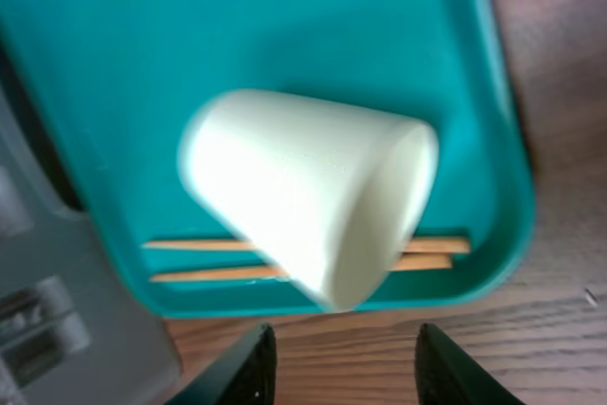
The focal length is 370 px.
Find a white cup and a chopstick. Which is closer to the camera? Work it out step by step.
White cup: pixel (307, 170), depth: about 11.4 cm
Chopstick: pixel (424, 260), depth: about 17.7 cm
Depths: 11.4 < 17.7
Answer: white cup
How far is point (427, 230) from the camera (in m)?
0.18
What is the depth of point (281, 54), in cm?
18.2
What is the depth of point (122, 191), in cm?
28.6
